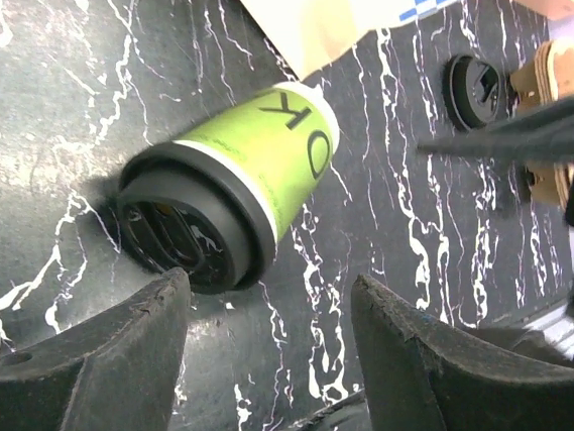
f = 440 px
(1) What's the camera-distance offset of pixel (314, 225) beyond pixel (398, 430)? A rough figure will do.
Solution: around 25 cm
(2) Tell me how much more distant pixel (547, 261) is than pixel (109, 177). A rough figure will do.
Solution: around 36 cm
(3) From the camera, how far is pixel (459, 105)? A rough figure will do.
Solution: around 46 cm
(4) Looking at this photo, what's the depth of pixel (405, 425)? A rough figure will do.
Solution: around 9 cm
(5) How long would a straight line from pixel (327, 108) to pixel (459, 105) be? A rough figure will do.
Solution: around 26 cm
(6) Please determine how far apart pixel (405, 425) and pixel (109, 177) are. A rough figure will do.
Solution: around 21 cm
